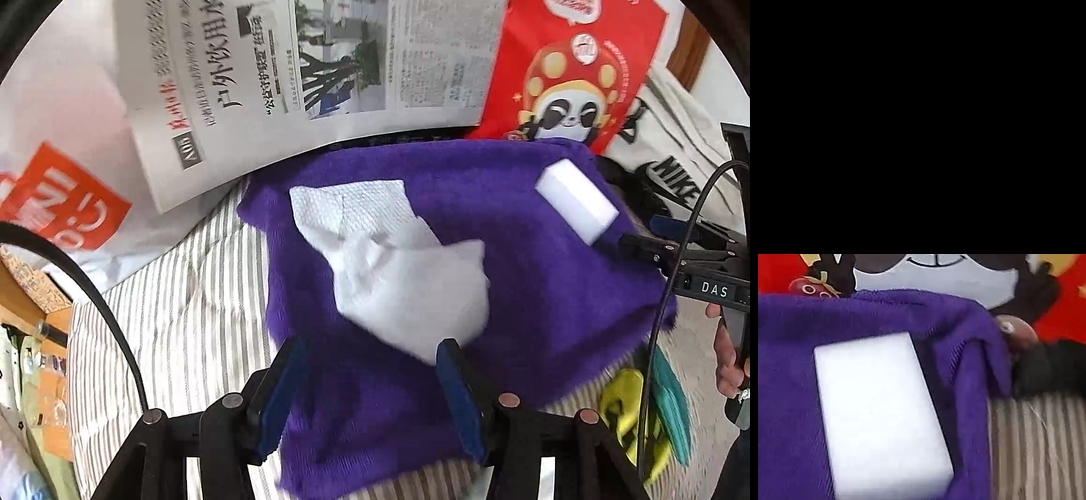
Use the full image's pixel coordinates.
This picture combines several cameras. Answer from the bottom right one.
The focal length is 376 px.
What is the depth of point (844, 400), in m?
0.17
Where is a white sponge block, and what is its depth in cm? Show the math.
Pixel: (881, 424)
Edges: (824, 433), (935, 413)
Size in the image = √((935 − 824)² + (433 − 413)²) = 113 px
Real size ≈ 5.0 cm
Distance from the camera = focal length × real size ÷ size in the image = 376 × 5.0 ÷ 113 = 16.6 cm
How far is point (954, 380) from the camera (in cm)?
18.9
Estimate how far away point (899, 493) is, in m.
0.16
